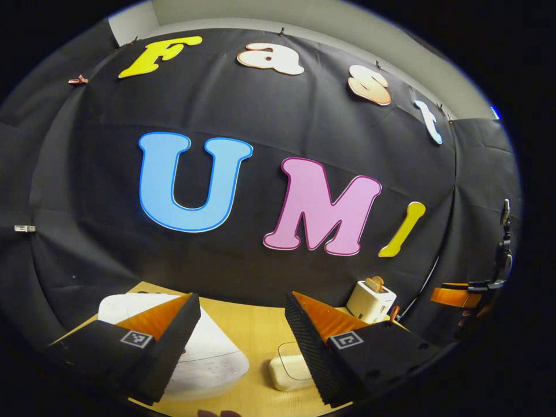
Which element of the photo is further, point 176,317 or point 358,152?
point 358,152

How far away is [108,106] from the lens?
13.22 inches

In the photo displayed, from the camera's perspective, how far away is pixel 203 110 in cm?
44.3

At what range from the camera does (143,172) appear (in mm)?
430

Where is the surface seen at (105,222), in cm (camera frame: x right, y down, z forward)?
(-58.2, 5.0, 43.0)

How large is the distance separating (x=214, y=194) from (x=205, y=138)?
0.18m

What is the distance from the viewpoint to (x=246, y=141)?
0.49m

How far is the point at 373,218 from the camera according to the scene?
24.37 inches

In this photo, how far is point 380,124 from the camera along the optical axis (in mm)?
522

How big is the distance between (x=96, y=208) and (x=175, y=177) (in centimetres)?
34.3

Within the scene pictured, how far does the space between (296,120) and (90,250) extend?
3.019ft

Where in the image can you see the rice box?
(291, 365)

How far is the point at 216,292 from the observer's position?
61.4 centimetres

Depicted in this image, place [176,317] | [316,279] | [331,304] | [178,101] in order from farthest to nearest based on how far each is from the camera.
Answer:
[331,304], [316,279], [178,101], [176,317]

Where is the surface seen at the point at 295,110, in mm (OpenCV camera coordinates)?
(68, -340, 502)

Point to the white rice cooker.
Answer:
(212, 356)

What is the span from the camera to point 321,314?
103mm

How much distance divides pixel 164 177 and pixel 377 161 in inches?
27.38

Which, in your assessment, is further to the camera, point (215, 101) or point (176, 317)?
point (215, 101)
